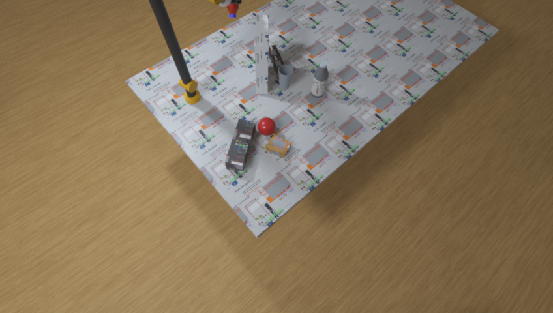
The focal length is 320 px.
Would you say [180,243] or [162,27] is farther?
[180,243]

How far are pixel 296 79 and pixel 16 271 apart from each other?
1.852 metres

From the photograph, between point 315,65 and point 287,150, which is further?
point 315,65

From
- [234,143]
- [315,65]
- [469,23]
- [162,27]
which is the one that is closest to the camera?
[162,27]

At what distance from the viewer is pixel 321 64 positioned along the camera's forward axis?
1334 mm

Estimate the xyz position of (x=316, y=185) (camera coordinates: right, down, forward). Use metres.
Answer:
(0.163, 0.118, 1.285)

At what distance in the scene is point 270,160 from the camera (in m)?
1.329

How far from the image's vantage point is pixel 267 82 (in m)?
1.421

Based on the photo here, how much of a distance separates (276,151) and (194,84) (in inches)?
18.04

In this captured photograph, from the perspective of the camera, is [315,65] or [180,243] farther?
[180,243]

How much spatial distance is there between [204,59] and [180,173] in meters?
0.810

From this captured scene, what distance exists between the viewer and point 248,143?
1290 millimetres

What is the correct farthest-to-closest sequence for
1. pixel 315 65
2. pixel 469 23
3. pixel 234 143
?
pixel 469 23
pixel 315 65
pixel 234 143

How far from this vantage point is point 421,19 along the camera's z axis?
1.782 meters

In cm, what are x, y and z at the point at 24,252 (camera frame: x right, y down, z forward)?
(-143.5, 54.4, 180.3)

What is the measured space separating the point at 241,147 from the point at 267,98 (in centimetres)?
32.4

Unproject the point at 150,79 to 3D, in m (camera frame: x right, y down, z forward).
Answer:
(-0.601, -0.368, 1.509)

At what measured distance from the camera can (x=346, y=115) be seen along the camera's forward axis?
1453mm

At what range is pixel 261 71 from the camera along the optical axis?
1.358m

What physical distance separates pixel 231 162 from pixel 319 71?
1.777 ft

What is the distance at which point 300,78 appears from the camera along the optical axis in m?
1.545

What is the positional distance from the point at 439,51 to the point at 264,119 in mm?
1046

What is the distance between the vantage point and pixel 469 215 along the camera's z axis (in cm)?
200.4
